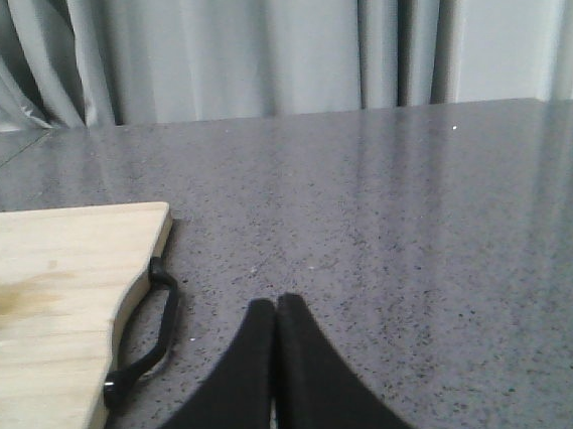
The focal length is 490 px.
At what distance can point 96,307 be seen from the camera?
263mm

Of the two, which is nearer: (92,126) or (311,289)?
(311,289)

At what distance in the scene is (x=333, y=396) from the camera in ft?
0.245

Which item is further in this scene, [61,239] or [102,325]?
[61,239]

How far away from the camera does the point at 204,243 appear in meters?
0.360

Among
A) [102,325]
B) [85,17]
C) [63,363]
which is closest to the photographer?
[63,363]

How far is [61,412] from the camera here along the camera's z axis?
200 mm

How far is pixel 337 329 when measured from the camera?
264 mm

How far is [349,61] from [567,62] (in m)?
0.285

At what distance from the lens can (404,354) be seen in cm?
24.5

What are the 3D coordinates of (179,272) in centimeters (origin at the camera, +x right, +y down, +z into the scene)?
(-7.0, 3.8, 32.5)

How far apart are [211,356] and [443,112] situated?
51.2 cm

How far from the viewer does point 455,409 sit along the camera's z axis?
0.701ft

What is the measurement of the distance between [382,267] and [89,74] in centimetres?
50.8

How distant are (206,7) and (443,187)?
0.392 metres

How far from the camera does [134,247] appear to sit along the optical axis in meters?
0.322

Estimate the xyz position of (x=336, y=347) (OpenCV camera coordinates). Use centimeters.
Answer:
(2.5, 6.7, 25.1)

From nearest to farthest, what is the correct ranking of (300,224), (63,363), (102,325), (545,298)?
(63,363)
(102,325)
(545,298)
(300,224)

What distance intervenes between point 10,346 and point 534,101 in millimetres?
672

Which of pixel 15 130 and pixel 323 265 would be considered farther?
pixel 15 130

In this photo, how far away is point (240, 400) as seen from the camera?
7.4 centimetres

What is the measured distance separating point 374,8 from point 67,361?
1.849 ft

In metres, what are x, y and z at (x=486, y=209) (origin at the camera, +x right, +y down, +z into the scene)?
(0.154, -0.004, 0.384)
